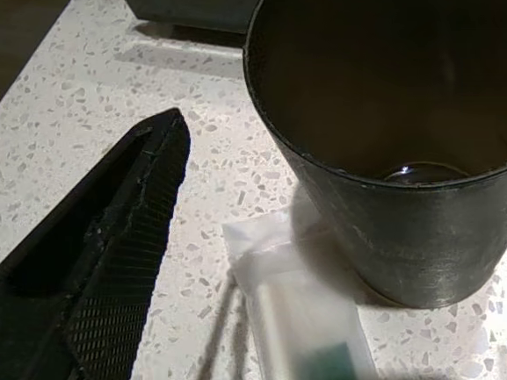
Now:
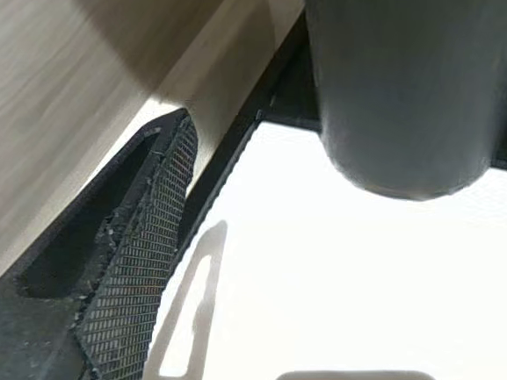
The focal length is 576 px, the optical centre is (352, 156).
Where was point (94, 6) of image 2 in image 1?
out of view
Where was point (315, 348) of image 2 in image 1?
out of view
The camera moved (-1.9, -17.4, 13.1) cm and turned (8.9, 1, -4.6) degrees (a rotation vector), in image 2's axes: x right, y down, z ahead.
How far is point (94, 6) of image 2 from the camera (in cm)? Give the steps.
Same point in image 1: out of view, so can't triangulate
Depth ≈ 21.3 cm
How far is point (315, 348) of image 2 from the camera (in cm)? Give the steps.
Same point in image 1: out of view, so can't triangulate
Depth ≈ 15.2 cm
